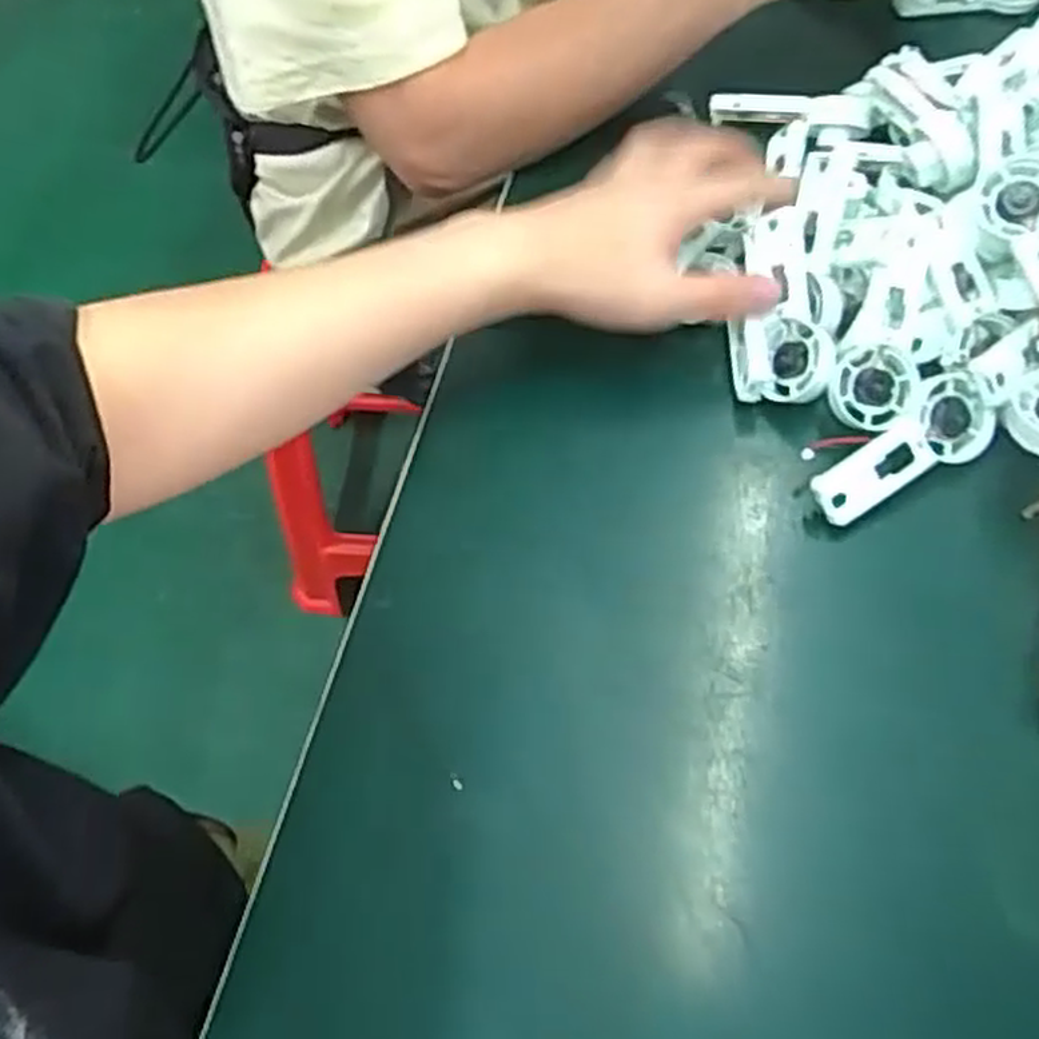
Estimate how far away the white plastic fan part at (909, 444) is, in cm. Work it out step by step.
Endpoints: (811, 493), (989, 398)
Actual size: about 9.2 cm
Size in pixels = sqrt((989 - 811)^2 + (493 - 398)^2) = 202 px
Focal length: about 970 px
Distance = focal length * actual size / size in pixels = 970 * 9.2 / 202 = 44.2 cm
